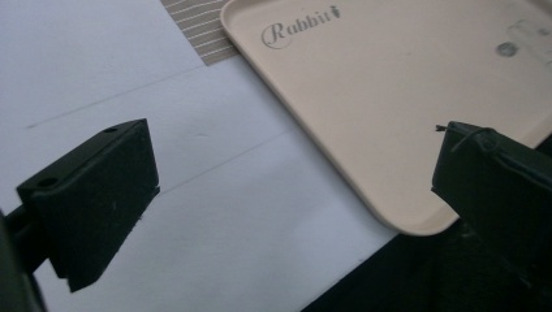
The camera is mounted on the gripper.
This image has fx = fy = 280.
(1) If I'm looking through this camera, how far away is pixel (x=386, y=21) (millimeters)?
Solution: 303 millimeters.
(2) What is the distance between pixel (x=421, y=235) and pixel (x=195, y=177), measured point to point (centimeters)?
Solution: 15.4 centimeters.
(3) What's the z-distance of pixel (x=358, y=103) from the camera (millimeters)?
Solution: 243 millimeters.
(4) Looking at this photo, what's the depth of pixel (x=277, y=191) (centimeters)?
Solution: 19.7 centimeters.
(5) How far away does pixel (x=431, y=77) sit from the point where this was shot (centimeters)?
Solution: 27.0 centimeters.
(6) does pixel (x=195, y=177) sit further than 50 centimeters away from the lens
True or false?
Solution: False.
